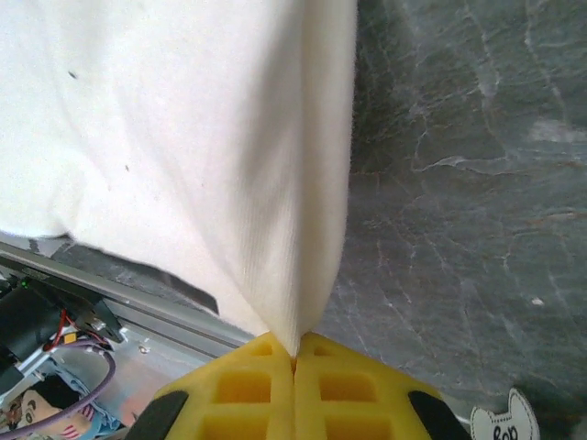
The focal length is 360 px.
is the point at (87,76) closer than 8.9 cm to the camera
Answer: No
What's the depth to the point at (459,82)?
Answer: The distance from the camera to the point at (459,82) is 8.7 cm.
quick q: the point at (391,215) under 7 cm from the cam?
Answer: No
The point at (502,345) is how far from the camera?
Answer: The point at (502,345) sits 13.2 cm from the camera.
Could you estimate how far the point at (566,322) is from the camera?
Answer: The point at (566,322) sits 11.4 cm from the camera.
What's the camera's distance to the point at (546,48)?
Answer: From the lens, the point at (546,48) is about 7.6 cm away.
